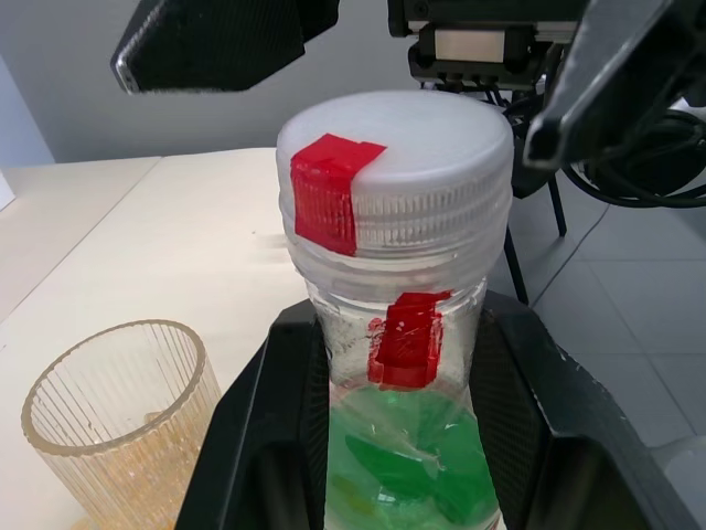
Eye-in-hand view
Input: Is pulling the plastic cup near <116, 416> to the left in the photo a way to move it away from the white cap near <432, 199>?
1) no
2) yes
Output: 2
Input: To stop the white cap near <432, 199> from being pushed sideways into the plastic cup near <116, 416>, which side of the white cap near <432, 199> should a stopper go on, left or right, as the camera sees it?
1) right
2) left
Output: 2
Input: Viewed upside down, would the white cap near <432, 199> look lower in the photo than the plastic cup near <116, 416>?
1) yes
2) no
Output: 1
